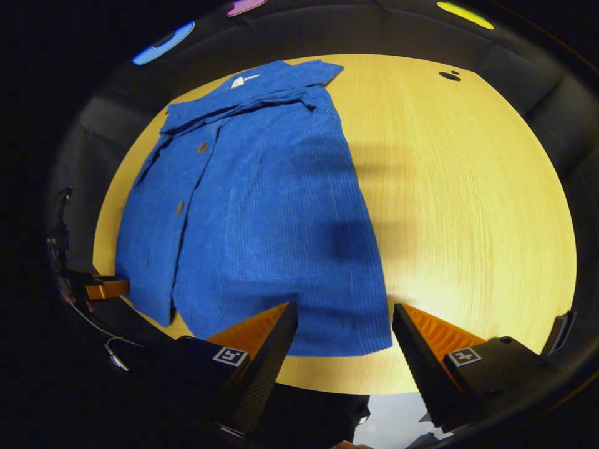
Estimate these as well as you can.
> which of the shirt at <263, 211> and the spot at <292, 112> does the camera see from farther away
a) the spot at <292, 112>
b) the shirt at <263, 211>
a
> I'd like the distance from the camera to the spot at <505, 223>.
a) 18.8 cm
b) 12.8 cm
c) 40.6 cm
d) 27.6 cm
b
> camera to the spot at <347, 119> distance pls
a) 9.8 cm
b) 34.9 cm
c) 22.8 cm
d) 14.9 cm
c
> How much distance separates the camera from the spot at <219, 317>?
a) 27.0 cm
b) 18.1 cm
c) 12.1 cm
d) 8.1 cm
b
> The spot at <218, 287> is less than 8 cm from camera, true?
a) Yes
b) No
b
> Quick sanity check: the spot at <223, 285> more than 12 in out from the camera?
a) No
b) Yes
a
